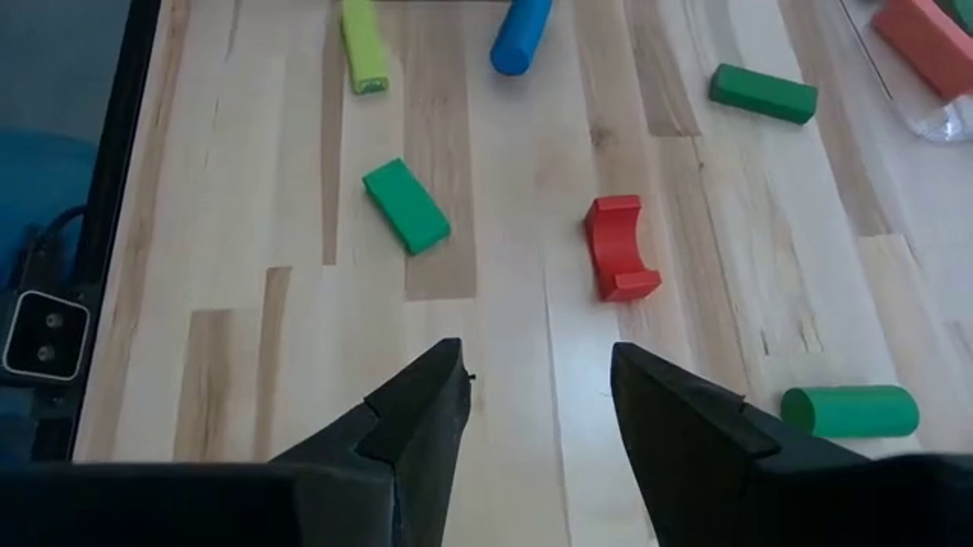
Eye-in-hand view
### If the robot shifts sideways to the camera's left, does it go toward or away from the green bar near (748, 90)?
away from

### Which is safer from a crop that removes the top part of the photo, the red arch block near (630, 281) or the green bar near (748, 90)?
the red arch block

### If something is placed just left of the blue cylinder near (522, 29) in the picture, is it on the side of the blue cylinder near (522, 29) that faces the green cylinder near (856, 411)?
no

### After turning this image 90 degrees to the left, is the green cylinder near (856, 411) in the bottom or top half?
top

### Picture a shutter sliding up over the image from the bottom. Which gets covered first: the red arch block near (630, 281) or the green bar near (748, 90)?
the red arch block

